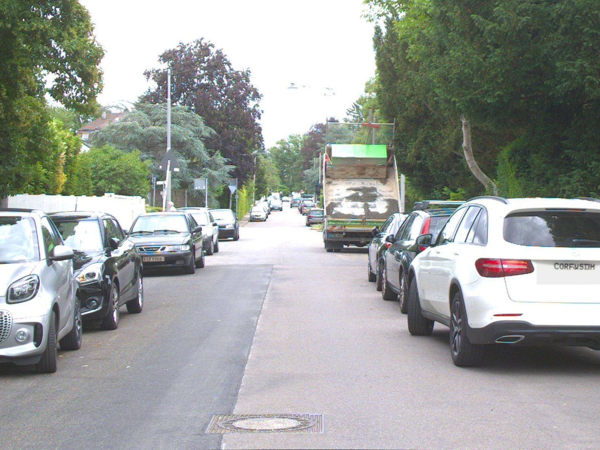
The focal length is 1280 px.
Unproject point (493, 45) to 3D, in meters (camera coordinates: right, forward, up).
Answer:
(4.09, 27.14, 3.78)

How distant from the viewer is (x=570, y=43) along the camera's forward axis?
2638 centimetres

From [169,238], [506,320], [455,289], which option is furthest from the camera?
[169,238]

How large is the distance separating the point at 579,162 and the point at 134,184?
99.5ft

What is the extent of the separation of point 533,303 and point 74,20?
33.6 feet

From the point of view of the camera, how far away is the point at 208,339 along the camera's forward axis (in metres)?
14.9

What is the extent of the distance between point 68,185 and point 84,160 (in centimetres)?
198

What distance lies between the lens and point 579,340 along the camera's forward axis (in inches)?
452

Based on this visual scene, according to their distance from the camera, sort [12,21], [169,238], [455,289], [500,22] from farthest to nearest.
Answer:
1. [169,238]
2. [500,22]
3. [12,21]
4. [455,289]

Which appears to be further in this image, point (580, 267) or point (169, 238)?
point (169, 238)

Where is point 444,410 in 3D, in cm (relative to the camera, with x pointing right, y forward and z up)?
(109, 968, -138)

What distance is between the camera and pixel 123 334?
15.7 m

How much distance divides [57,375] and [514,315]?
423cm

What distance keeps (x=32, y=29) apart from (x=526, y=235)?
9844 millimetres

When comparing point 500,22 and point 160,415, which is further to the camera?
point 500,22

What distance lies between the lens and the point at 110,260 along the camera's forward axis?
16235 mm

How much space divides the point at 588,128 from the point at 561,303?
52.0 ft

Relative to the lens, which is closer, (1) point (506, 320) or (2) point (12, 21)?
(1) point (506, 320)

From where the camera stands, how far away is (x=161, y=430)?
8722mm

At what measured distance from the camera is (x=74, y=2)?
19.0m

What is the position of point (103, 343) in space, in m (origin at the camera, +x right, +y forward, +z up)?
(-2.26, 14.80, -1.35)

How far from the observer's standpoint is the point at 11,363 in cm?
1164

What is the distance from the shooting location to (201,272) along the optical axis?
2922 centimetres
